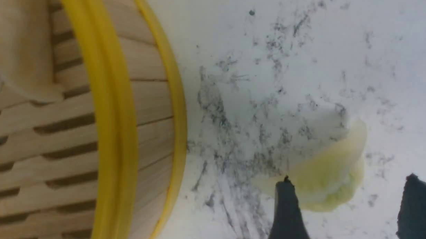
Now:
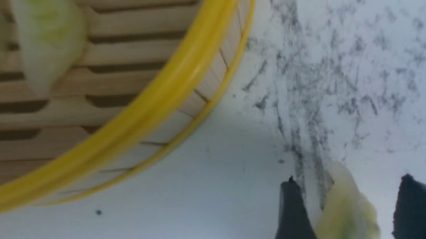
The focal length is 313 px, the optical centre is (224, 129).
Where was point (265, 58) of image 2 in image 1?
[205, 159]
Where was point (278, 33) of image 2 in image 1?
[212, 133]
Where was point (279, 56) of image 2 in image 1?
[216, 156]
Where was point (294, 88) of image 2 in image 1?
[235, 185]
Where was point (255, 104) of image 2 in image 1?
[205, 203]
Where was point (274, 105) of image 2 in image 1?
[221, 202]
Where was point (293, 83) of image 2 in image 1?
[233, 181]
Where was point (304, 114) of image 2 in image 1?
[248, 208]
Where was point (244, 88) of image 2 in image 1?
[192, 189]
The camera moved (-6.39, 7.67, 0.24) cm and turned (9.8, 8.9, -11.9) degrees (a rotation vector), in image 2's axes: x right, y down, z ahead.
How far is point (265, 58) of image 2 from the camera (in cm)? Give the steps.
In image 1: (205, 159)
Lens distortion: small
With the camera's turn undone = (205, 159) rotated by (-9.8, -8.9, 11.9) degrees = (142, 205)
Disparity in y = 205 - 58 = 147 px
Pixels from centre = 205 - 129 = 76 px
Depth = (focal length · move down - pixels from centre · move ahead) / disparity = (313 · 7.67 - 76 · 0.24) / 147 = (2400.71 - 18.24) / 147 = 2382.47 / 147 = 16.2 cm
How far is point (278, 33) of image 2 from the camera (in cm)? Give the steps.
In image 1: (212, 133)
Lens distortion: small
With the camera's turn undone = (212, 133) rotated by (-9.8, -8.9, 11.9) degrees = (156, 180)
Disparity in y = 180 - 33 = 147 px
Pixels from centre = 180 - 129 = 51 px
Depth = (focal length · move down - pixels from centre · move ahead) / disparity = (313 · 7.67 - 51 · 0.24) / 147 = (2400.71 - 12.24) / 147 = 2388.47 / 147 = 16.2 cm
